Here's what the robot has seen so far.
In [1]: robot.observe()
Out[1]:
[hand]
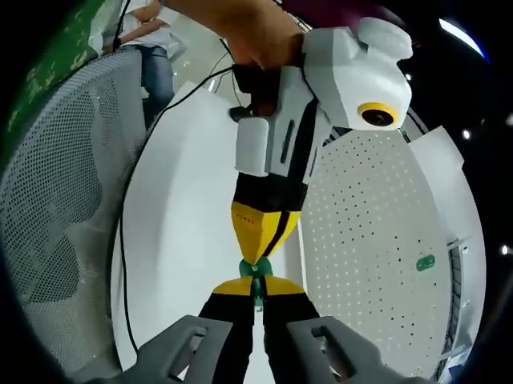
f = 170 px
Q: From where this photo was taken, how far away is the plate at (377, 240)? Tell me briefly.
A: Estimated at 29.5 cm.
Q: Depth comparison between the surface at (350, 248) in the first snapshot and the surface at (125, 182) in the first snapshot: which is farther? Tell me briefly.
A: The farther one is the surface at (350, 248) in the first snapshot.
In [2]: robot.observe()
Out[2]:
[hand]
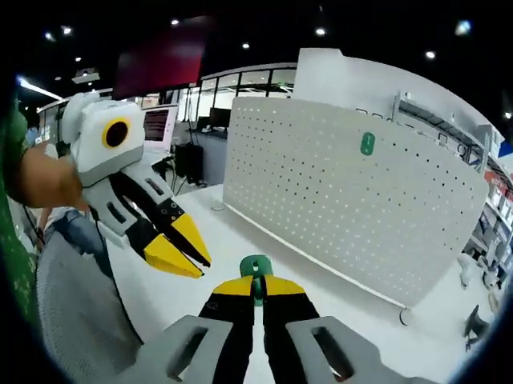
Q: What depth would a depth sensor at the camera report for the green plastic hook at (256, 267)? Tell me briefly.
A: Around 12.6 cm.
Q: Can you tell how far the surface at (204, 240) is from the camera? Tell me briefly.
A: Approximately 42.6 cm.
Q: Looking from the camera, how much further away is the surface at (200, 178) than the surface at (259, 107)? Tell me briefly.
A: 225.1 cm.
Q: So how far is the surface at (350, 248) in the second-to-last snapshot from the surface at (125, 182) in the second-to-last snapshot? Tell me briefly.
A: Looks like 46.6 cm.
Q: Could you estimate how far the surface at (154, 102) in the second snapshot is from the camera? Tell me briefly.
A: The surface at (154, 102) in the second snapshot sits about 364.6 cm away.
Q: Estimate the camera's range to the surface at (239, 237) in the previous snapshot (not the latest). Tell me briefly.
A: I'd say 11.0 cm.
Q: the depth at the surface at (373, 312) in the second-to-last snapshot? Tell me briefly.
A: It's 23.5 cm away.
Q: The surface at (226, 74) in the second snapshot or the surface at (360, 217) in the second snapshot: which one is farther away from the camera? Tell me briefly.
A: The surface at (226, 74) in the second snapshot, I'd say.
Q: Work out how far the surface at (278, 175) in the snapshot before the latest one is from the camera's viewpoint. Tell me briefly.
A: Its depth is about 9.7 cm.
